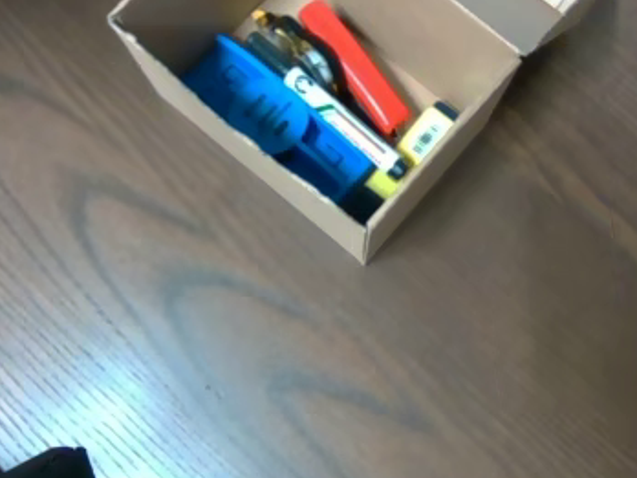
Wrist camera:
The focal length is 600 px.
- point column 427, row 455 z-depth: 377 mm
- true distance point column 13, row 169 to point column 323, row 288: 232 mm
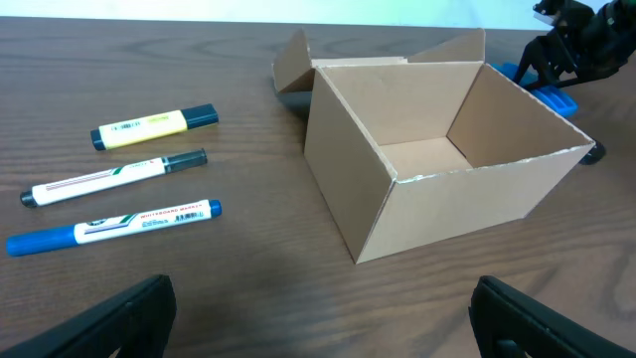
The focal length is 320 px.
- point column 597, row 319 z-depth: 255 mm
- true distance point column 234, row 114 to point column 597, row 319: 387 mm
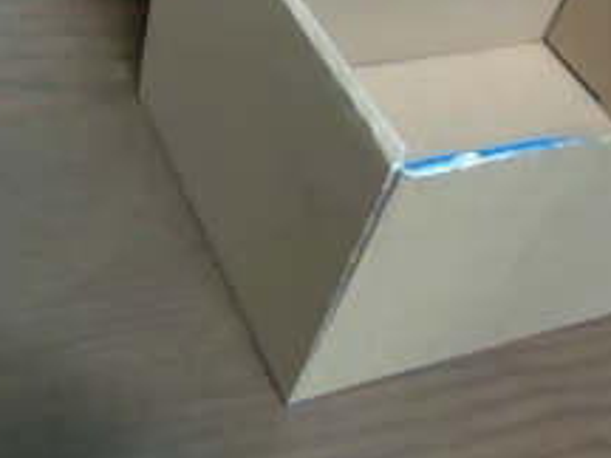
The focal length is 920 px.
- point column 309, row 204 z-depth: 225 mm
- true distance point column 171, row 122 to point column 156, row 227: 37 mm
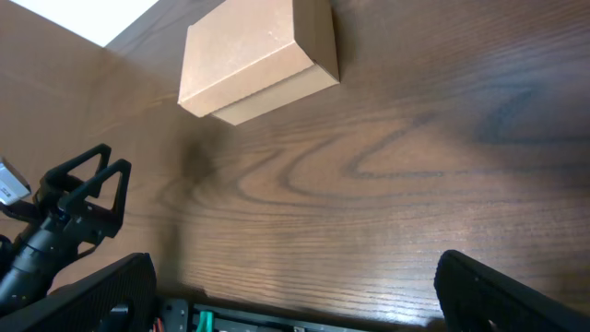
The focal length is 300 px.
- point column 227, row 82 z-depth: 363 mm
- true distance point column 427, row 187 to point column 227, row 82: 254 mm
